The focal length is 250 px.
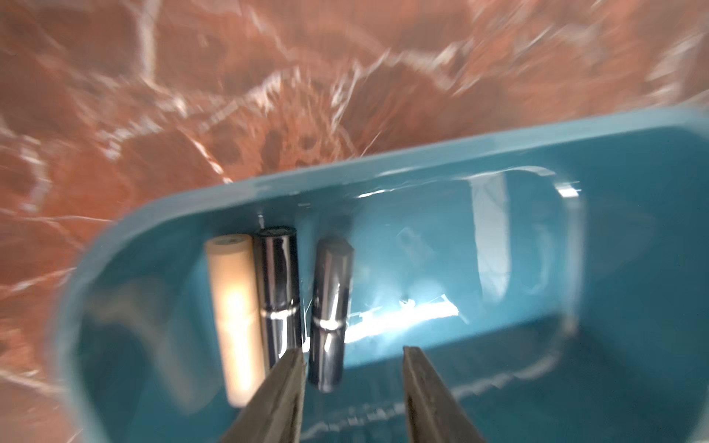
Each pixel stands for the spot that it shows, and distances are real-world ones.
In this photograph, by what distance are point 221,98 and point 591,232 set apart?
21.9 cm

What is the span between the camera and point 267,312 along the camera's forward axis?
125 millimetres

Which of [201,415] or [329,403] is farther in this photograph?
[329,403]

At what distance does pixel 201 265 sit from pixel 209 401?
2.53 inches

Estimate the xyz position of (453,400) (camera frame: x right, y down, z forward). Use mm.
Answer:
(28, 46, 68)

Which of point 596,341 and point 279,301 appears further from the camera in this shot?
point 596,341

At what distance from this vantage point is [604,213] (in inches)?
5.51

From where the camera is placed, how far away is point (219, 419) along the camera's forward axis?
12.9 cm

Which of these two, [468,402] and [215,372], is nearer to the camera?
[215,372]

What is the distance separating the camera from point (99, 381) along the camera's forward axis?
78 millimetres

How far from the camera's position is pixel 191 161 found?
0.126m

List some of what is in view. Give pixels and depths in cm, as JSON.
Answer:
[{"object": "box floor", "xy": [575, 383], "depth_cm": 15.6}]

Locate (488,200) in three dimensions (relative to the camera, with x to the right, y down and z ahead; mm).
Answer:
(79, -11, 145)

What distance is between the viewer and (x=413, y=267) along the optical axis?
0.485ft

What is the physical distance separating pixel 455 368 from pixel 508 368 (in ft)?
0.127

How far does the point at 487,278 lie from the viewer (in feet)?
0.511

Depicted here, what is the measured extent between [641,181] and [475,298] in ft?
0.317

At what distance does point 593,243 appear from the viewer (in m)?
0.150
